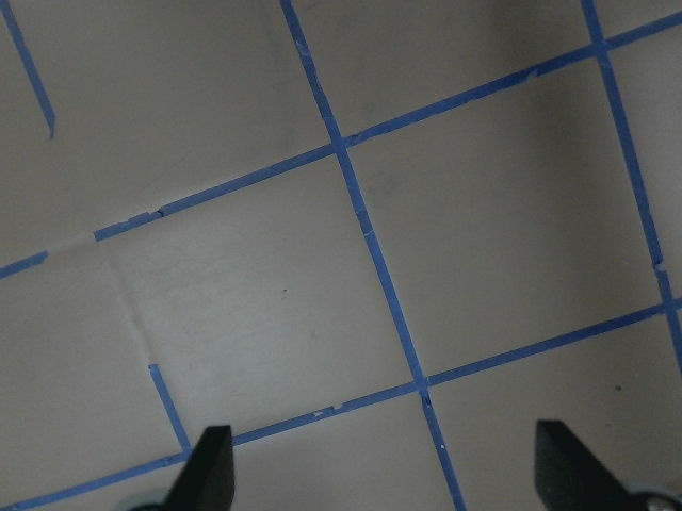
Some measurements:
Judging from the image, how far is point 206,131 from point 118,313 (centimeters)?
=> 19.7 cm
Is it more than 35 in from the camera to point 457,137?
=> no
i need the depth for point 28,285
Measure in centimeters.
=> 48.5 cm
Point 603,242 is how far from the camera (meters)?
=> 0.444 m
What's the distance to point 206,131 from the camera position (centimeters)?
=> 45.0 cm
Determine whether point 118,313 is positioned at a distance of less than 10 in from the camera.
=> no
